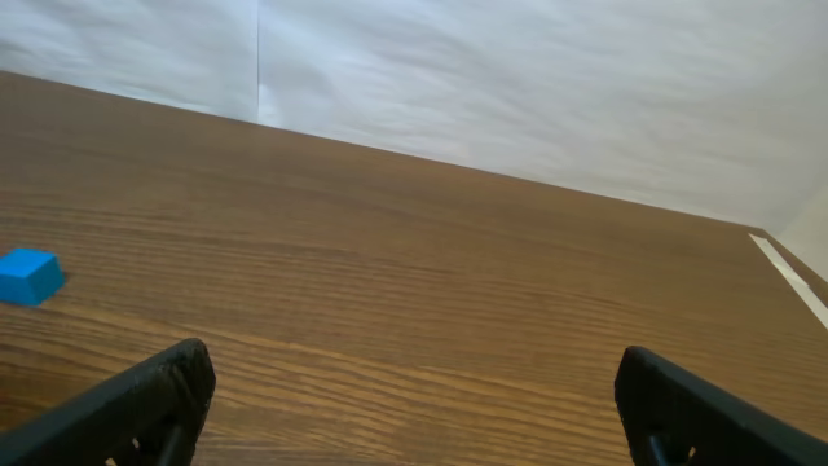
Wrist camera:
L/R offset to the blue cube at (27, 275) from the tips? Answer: 25.7 cm to the left
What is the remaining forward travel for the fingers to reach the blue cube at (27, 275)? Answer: 15.4 cm
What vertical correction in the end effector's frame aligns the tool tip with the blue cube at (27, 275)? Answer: 7.9 cm down
